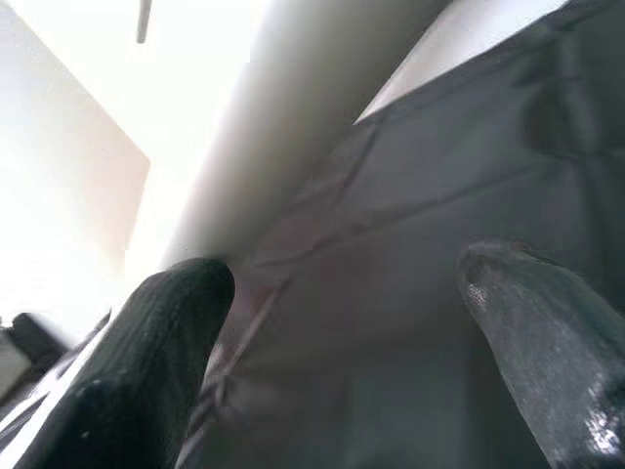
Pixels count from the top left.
Any idea how far point 553,280 is from point 208,286?
[A] 7 centimetres [B] 14 centimetres
A

Work out how far point 228,282 is from the camera's viewpoint.
[A] 9 centimetres [B] 5 centimetres
A

Relative to the camera, is point 230,63 nearer than point 160,236?
[A] Yes [B] No
A

what's the real distance point 160,236 to point 538,325
[A] 9 centimetres [B] 4 centimetres
A

How far is point 230,63 from point 228,282?
[A] 5 centimetres [B] 9 centimetres [C] 2 centimetres [D] 18 centimetres
A

Quick one: depth of point 196,330?
[A] 8 centimetres [B] 16 centimetres
A

